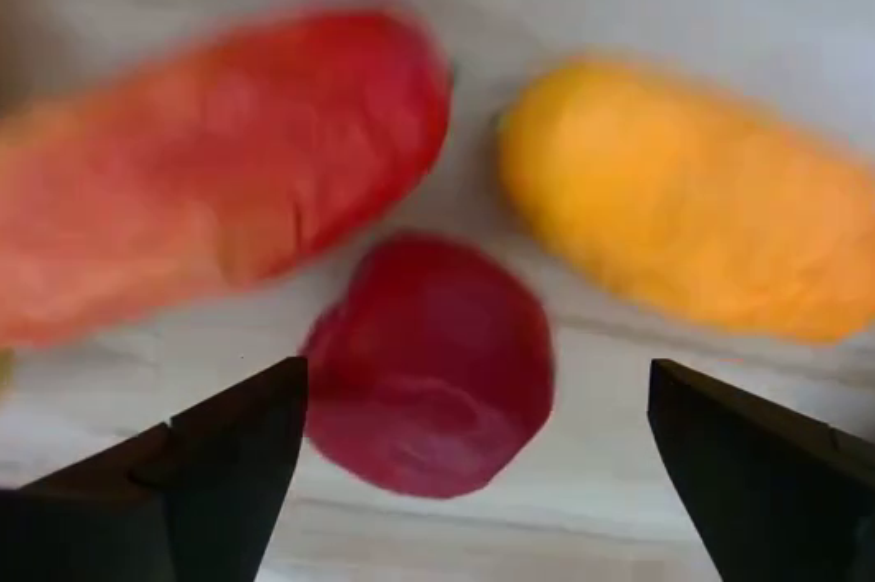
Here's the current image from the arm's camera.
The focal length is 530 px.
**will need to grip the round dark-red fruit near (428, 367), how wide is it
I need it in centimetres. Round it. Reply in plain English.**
About 5 cm.

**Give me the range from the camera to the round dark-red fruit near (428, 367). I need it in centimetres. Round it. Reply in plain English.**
11 cm.

